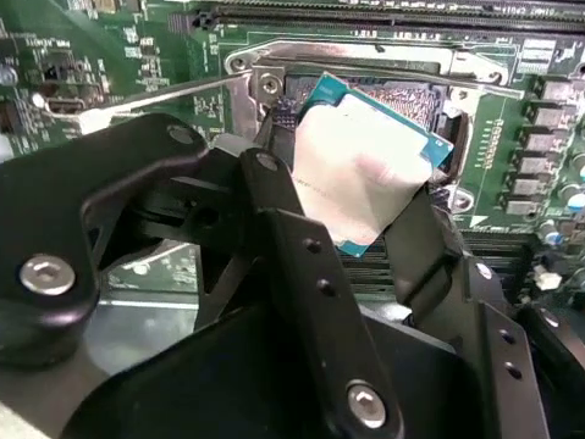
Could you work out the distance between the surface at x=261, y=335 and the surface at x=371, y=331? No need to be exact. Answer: about 21 millimetres
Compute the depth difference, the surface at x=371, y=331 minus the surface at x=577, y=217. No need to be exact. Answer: about -123 millimetres
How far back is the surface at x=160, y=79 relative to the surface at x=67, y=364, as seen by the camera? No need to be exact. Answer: about 116 millimetres
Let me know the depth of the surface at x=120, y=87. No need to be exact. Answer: about 184 millimetres
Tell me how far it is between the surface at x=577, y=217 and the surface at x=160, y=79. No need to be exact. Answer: about 184 millimetres
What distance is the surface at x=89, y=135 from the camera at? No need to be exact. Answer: about 91 millimetres
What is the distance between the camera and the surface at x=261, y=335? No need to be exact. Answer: about 74 millimetres
